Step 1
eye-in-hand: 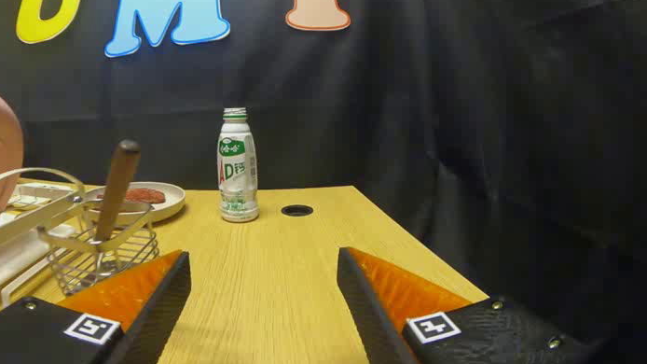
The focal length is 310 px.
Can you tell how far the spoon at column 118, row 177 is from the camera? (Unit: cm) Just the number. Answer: 12.9
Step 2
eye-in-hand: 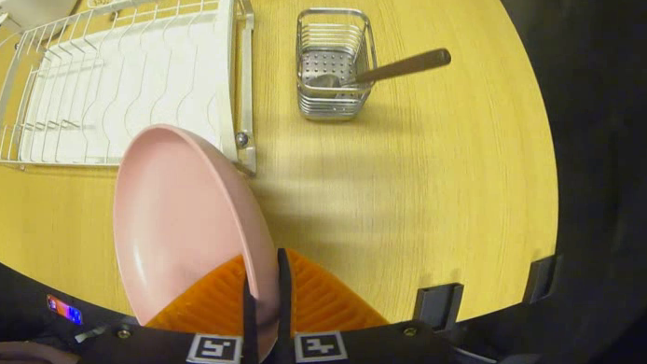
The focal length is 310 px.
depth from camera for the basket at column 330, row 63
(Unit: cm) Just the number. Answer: 33.5
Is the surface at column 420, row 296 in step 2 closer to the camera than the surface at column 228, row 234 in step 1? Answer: yes
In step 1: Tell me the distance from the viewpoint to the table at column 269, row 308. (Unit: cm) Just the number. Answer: 23.3
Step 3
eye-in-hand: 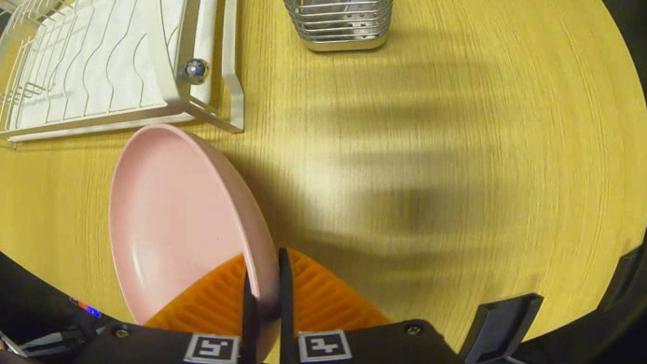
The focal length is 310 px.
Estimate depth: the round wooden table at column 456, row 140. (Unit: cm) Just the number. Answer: 19.9
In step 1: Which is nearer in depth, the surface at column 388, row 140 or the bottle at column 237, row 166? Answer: bottle at column 237, row 166
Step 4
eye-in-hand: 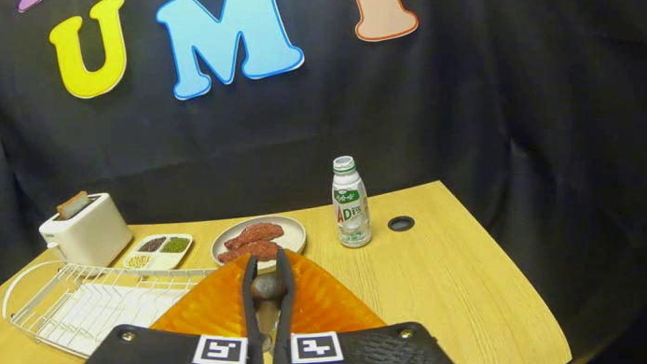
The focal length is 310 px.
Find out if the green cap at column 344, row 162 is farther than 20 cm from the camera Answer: yes
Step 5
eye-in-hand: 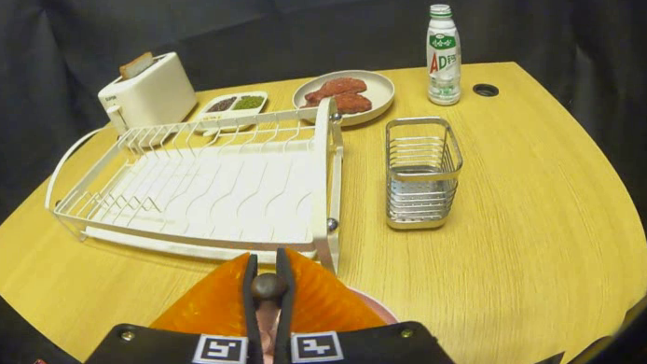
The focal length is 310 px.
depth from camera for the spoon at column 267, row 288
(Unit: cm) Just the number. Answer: 11.0
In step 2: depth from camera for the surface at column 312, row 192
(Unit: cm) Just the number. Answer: 32.2
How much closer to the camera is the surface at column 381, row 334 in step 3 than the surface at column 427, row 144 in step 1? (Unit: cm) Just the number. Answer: 65.6
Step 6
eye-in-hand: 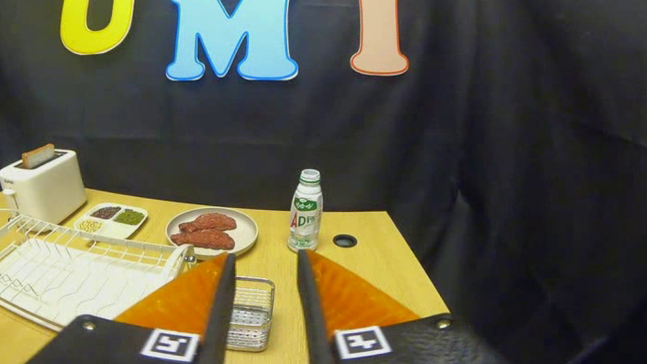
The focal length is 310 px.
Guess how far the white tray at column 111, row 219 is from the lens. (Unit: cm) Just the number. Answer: 57.7
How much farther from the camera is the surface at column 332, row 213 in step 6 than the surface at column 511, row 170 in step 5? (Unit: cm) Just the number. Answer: 44.9
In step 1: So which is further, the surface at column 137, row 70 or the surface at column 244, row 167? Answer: surface at column 137, row 70
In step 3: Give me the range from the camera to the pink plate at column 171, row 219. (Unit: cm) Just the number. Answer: 19.8
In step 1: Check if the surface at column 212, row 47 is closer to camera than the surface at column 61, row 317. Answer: no
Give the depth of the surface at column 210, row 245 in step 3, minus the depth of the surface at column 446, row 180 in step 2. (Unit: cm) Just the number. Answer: -15.2
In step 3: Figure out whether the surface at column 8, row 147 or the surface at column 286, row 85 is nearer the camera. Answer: surface at column 286, row 85
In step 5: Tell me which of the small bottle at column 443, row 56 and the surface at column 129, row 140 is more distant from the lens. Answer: surface at column 129, row 140
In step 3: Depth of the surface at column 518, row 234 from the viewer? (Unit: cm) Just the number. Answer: 18.5
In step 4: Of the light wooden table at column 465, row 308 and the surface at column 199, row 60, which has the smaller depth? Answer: light wooden table at column 465, row 308
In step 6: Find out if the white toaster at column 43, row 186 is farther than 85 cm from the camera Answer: no
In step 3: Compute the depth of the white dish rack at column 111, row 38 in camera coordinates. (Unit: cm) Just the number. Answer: 24.9
